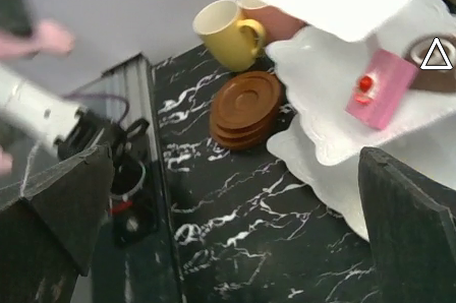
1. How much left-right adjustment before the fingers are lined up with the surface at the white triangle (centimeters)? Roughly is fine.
right by 18
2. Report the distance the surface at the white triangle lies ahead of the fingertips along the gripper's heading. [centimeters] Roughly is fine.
21
